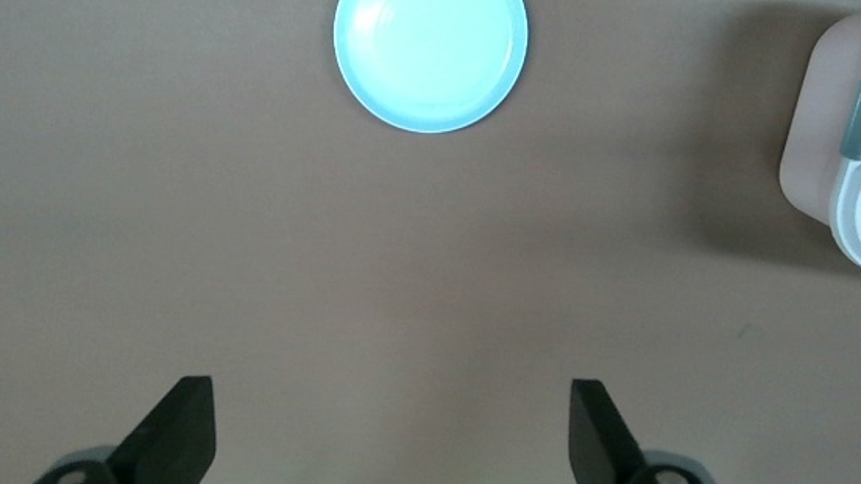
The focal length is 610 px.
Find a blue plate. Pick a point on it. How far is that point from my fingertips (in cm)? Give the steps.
Where the fingertips would meet: pixel (391, 413), depth ~ 16.4 cm
Blue plate: pixel (429, 22), depth ~ 58.5 cm
Ahead = object depth - fingertip depth = 58.5 - 16.4 = 42.1 cm
Right of the fingertips ~ 1.1 cm
Down from the fingertips ~ -21.9 cm
Distance = sqrt(ahead**2 + right**2 + down**2) = sqrt(42.1**2 + 1.1**2 + (-21.9)**2) = 47.5 cm
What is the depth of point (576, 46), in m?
0.59
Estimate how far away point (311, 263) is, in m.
0.65
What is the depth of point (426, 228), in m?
0.64
